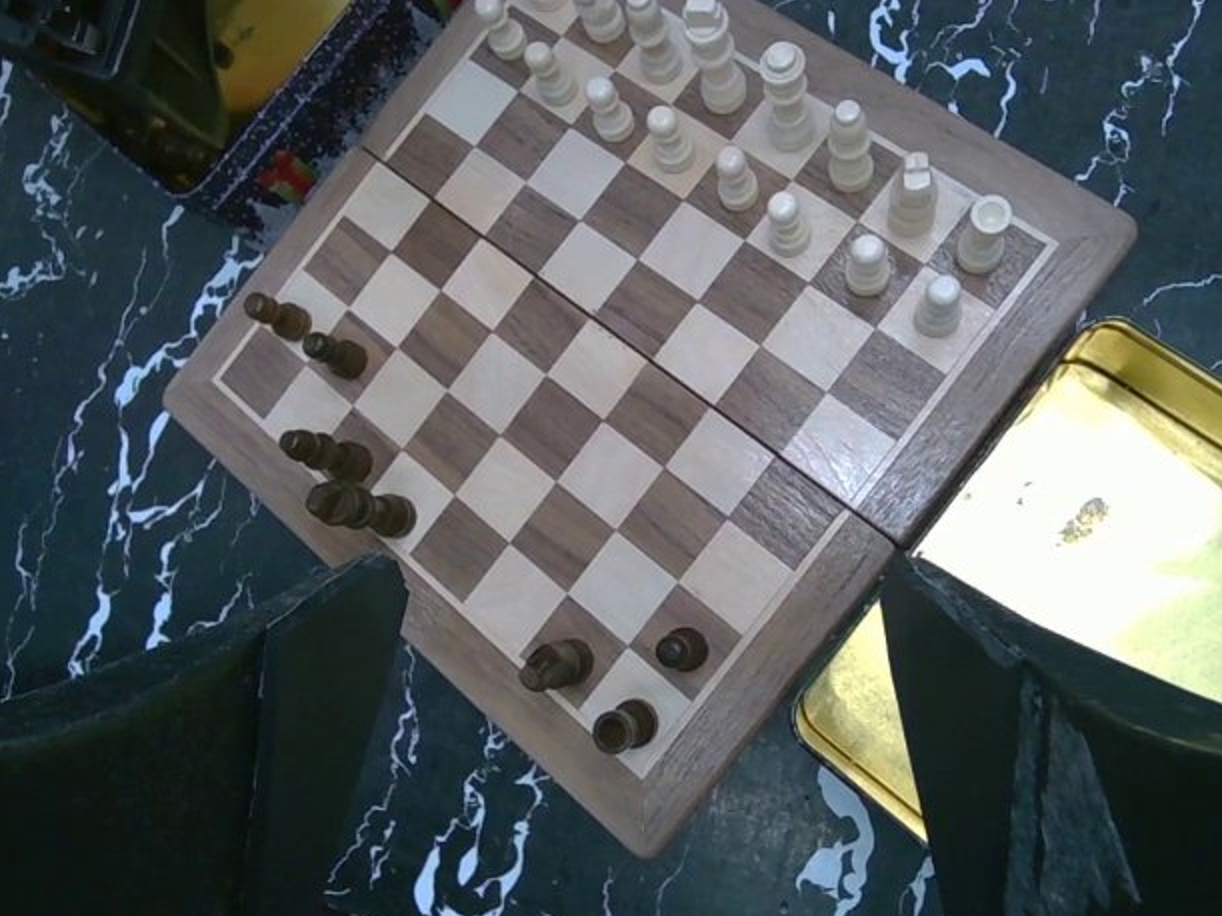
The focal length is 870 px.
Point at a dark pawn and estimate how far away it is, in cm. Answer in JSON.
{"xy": [335, 353], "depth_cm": 34.6}
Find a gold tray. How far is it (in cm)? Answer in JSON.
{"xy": [1171, 529], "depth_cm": 30.4}
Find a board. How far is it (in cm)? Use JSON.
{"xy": [671, 429], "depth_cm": 32.5}
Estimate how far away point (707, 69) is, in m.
0.318
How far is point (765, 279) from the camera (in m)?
0.327
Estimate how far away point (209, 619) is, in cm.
38.4
